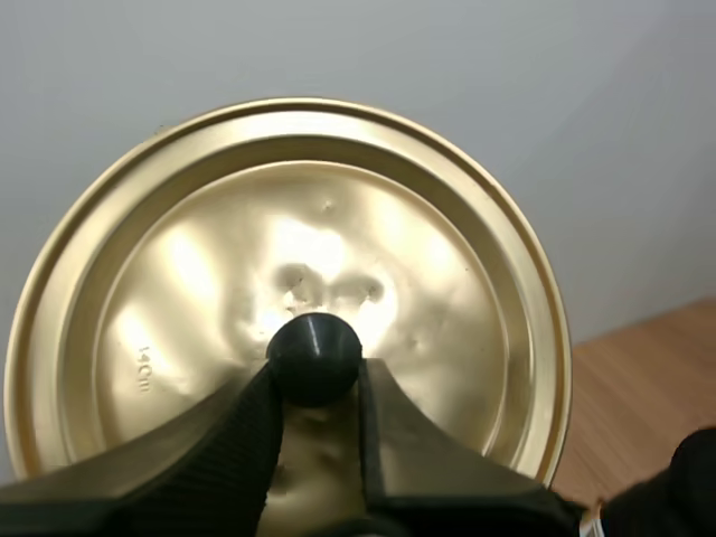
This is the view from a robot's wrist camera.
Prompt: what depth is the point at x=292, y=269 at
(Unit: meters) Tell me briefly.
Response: Seen from the camera, the point at x=292, y=269 lies at a depth of 0.146 m.

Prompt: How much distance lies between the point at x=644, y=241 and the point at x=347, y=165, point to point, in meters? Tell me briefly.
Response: As the crow flies, the point at x=644, y=241 to the point at x=347, y=165 is 0.610 m.

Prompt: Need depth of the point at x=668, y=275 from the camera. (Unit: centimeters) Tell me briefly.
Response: The point at x=668, y=275 is at a depth of 66.7 cm.

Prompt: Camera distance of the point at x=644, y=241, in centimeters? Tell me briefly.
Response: In camera coordinates, the point at x=644, y=241 has a depth of 61.5 cm.

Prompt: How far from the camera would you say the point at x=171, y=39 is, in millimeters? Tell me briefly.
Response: In camera coordinates, the point at x=171, y=39 has a depth of 326 mm.

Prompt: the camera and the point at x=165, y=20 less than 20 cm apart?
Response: nope

